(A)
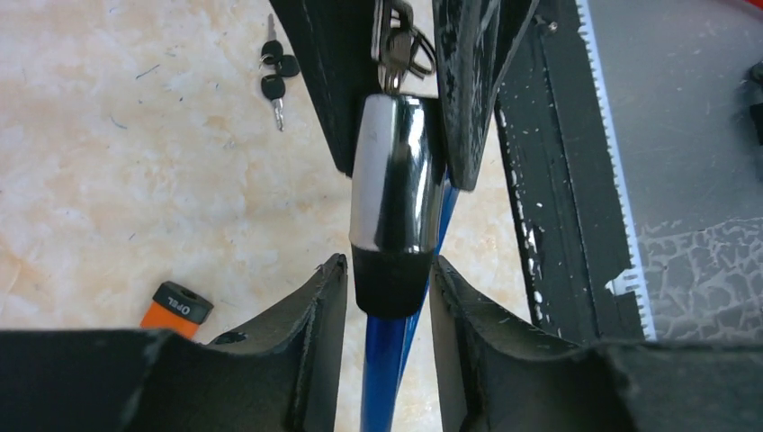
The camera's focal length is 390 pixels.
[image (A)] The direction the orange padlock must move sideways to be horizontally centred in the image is right.
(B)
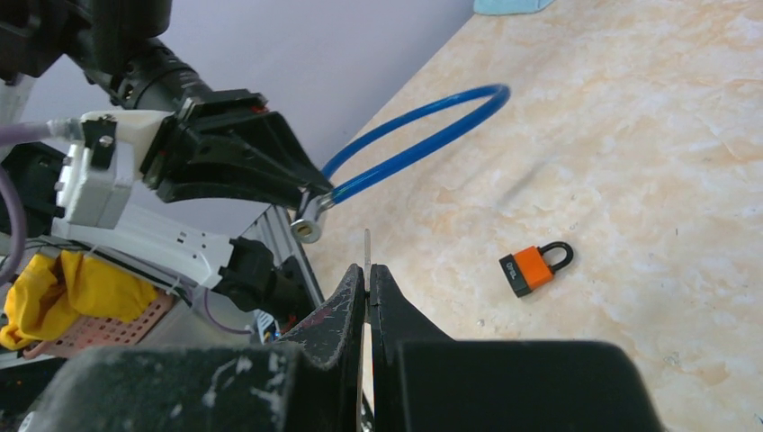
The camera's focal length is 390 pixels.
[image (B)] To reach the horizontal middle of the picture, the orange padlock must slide left.
